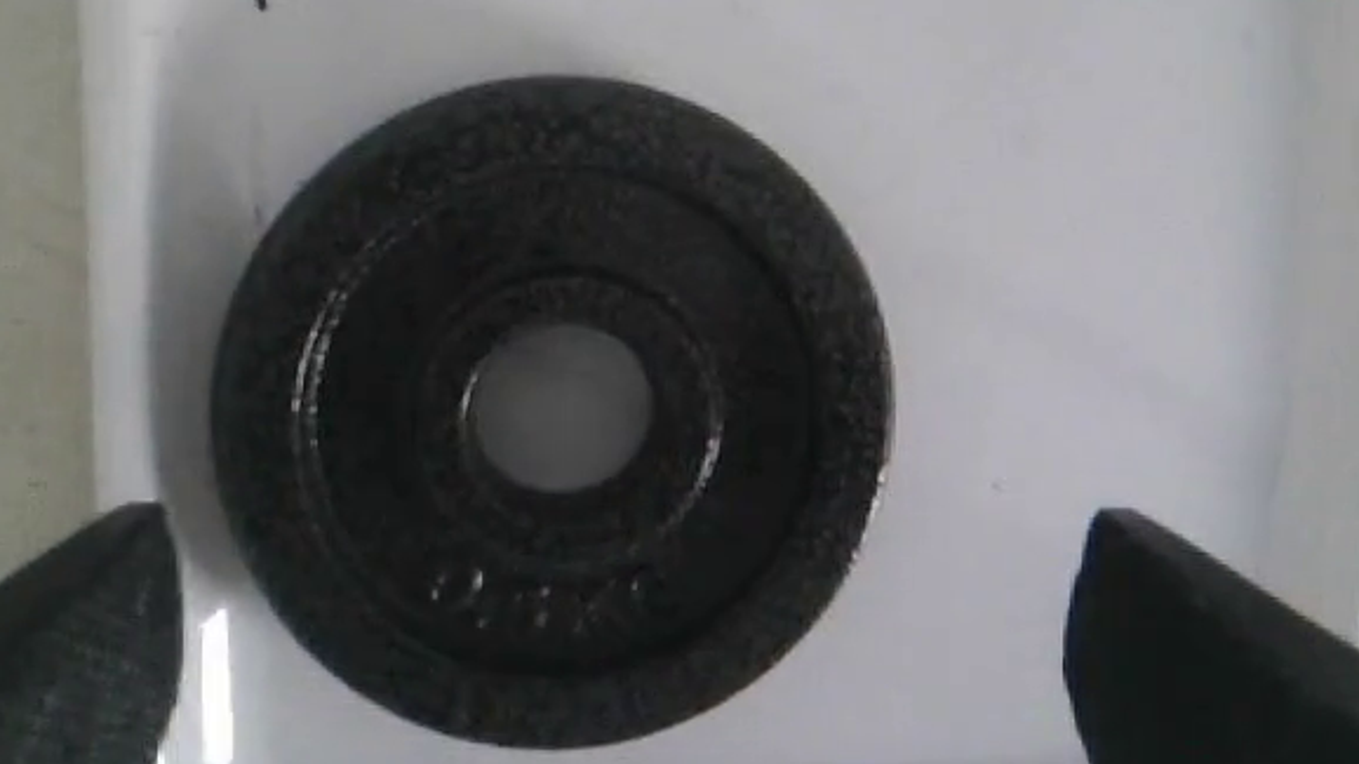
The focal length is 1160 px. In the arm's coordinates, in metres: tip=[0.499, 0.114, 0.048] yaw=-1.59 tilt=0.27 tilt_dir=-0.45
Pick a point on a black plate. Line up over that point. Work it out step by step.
Black plate: at (553, 412)
Spot straight below the gripper: (602, 479)
Error right in the image ≈ -0.007 m
Error up in the image ≈ 0.008 m
Image right, in the arm's axes = (cos(yaw), sin(yaw)) = (cos(-1.59), sin(-1.59)) = (-0.019, -1.000)
Image up, in the arm's axes = (-sin(yaw), cos(yaw)) = (1.000, -0.019)
Move = error right * image right + error up * image up = -0.007 * (-0.019, -1.000) + 0.008 * (1.000, -0.019) = (0.008, 0.007) m
Target = tip + move = (0.499, 0.114) + (0.008, 0.007) = (0.507, 0.121) m
Distance to move = sqrt(0.008^2 + 0.007^2) = 0.011 m
Already lined up (within 0.02 m)? 0.011 < 0.02, so yes
